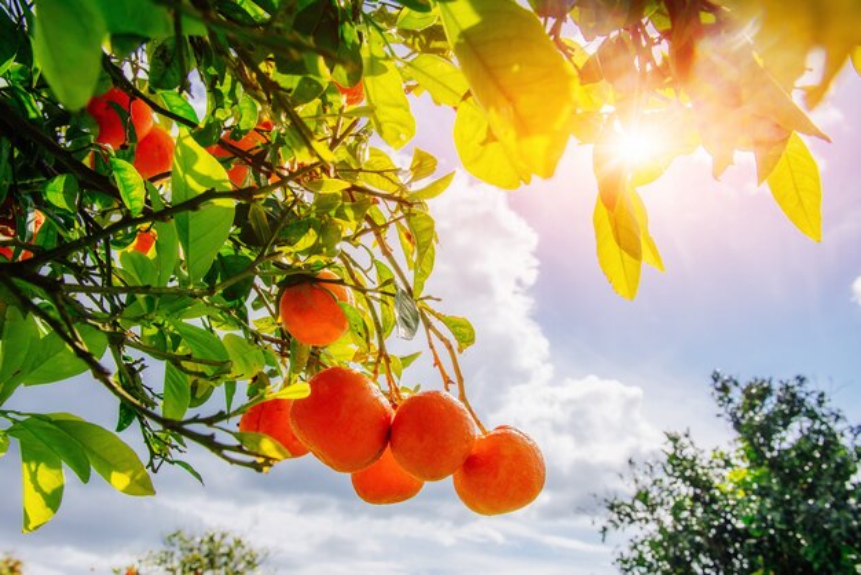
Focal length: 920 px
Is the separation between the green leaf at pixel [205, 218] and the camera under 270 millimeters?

no

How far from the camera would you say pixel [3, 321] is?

about 603 millimeters

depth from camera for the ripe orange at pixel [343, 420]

about 611 millimeters

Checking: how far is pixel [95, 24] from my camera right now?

about 340 millimeters

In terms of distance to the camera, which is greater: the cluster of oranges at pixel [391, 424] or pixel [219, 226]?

the cluster of oranges at pixel [391, 424]

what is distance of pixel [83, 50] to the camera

about 341 millimeters

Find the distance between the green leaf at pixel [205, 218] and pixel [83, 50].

about 212 millimeters

